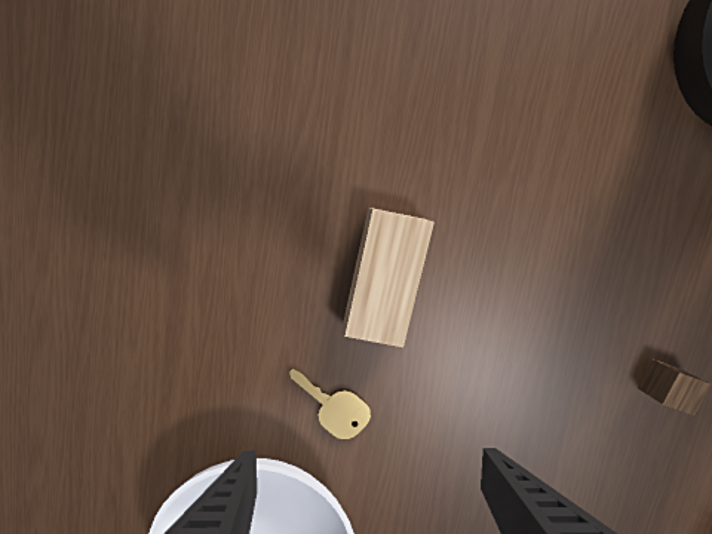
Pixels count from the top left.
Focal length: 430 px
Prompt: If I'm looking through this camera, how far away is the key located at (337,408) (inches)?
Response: 9.8

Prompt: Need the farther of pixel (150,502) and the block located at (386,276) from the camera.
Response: pixel (150,502)

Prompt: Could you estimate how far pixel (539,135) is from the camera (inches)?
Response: 9.2

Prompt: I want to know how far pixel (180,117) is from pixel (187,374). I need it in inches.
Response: 5.5

